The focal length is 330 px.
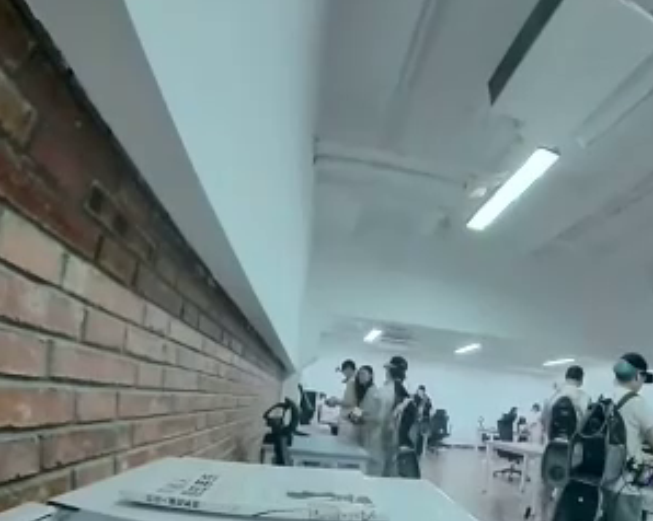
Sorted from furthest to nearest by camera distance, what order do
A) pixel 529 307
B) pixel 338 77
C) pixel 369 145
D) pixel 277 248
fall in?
1. pixel 529 307
2. pixel 369 145
3. pixel 338 77
4. pixel 277 248

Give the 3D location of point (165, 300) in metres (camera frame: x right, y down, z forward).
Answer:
(-0.357, 0.073, 0.722)

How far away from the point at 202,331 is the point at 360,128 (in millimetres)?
1884

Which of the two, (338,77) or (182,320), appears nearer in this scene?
(182,320)

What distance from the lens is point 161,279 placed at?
0.70 meters

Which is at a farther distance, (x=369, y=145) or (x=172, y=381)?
(x=369, y=145)

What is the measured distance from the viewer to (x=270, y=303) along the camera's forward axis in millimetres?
1346

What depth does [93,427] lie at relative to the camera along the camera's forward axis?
0.42 m

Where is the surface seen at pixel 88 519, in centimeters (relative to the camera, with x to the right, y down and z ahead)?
(-22.9, 20.6, 20.8)

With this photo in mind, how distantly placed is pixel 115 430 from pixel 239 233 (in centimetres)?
49.3

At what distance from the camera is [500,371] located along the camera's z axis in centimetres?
335.3

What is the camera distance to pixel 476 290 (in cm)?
322.6

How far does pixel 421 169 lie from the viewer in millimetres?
2527

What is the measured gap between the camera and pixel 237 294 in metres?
1.08

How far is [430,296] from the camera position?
326.2 centimetres

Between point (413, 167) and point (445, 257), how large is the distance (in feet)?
3.98

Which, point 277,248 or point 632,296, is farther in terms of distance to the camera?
point 632,296

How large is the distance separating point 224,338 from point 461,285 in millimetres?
2704

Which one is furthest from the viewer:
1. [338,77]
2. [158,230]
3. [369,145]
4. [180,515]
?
[369,145]

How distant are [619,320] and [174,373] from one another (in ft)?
13.69

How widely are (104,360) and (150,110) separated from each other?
1.208 ft

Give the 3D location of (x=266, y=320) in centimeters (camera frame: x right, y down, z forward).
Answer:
(-25.5, 24.2, 138.7)

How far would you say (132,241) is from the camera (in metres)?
0.59
